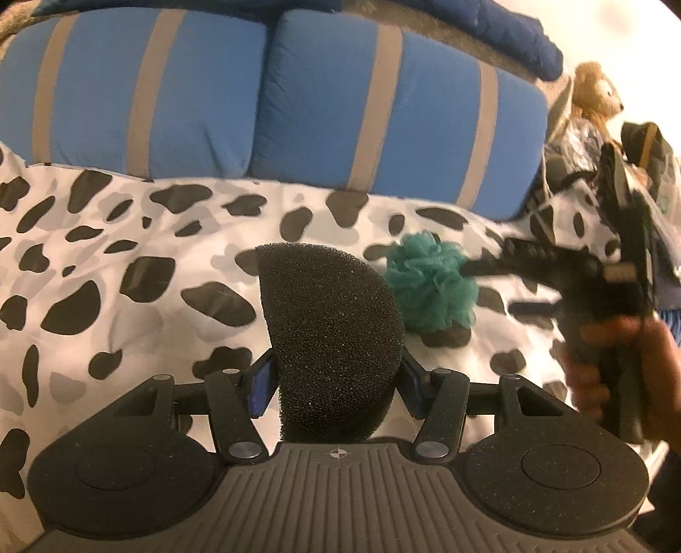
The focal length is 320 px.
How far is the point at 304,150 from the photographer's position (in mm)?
490

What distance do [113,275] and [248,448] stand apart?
1.134ft

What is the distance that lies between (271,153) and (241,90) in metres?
0.12

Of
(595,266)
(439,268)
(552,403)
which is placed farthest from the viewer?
(439,268)

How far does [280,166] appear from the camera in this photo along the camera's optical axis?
0.51 metres

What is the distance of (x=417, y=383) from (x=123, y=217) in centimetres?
47.7

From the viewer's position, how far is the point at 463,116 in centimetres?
48.5

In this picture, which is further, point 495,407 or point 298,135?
point 298,135

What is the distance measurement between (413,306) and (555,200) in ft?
1.64

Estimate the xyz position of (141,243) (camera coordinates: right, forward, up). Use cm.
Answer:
(-25.6, 35.5, 5.3)

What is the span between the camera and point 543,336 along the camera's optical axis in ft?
1.29

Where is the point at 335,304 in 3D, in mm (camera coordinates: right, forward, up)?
(-1, 120, -8)

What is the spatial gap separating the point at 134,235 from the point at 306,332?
15.10 inches

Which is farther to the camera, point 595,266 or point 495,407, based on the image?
point 595,266

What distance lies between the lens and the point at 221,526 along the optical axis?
0.04 m

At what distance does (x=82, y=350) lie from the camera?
0.23m

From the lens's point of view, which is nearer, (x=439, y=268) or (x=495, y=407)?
(x=495, y=407)

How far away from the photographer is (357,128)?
476mm

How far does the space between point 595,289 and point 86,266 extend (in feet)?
1.70

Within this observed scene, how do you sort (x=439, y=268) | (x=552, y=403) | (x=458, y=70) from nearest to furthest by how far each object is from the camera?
1. (x=552, y=403)
2. (x=439, y=268)
3. (x=458, y=70)

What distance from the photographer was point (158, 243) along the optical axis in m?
0.35

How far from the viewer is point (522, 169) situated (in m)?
0.56

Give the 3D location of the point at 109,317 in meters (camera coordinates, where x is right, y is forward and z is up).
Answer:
(-0.241, 0.270, -0.036)
